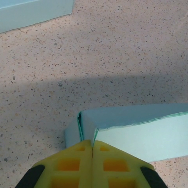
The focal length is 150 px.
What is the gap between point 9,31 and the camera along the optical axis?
0.765ft

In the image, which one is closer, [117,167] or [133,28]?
[117,167]

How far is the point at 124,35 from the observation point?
0.29 m

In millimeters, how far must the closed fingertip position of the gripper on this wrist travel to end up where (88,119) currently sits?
20

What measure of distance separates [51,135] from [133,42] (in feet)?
0.73

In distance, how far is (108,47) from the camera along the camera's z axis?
0.895 feet

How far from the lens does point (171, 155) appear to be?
0.400 ft

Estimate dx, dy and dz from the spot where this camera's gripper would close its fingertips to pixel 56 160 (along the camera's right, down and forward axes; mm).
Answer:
(-16, -5, -26)

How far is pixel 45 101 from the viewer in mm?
208

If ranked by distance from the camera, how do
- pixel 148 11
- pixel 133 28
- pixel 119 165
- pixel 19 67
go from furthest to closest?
1. pixel 148 11
2. pixel 133 28
3. pixel 19 67
4. pixel 119 165

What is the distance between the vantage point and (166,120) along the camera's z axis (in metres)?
0.11

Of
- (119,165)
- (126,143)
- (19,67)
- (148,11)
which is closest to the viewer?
(119,165)

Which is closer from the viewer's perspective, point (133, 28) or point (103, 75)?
point (103, 75)

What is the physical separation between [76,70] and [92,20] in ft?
0.38

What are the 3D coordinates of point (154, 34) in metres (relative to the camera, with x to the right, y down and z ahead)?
(0.125, -0.123, 0.316)

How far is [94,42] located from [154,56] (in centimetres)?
12.0

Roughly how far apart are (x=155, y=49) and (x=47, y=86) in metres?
0.22

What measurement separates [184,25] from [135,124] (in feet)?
1.18

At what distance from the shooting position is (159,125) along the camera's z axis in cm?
11.2

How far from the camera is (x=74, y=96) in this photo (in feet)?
0.73

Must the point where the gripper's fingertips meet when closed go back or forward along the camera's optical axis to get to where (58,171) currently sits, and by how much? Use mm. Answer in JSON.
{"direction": "back", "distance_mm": 33}

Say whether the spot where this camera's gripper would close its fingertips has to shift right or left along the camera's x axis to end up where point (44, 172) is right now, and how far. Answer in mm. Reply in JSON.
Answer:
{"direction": "left", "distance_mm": 18}

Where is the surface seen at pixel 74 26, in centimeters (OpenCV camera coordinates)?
(-3.5, -12.0, 27.0)

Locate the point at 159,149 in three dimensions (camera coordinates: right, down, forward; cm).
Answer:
(5.0, 4.3, 11.7)

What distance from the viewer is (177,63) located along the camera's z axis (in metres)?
0.30

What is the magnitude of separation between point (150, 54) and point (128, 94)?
10.3 cm
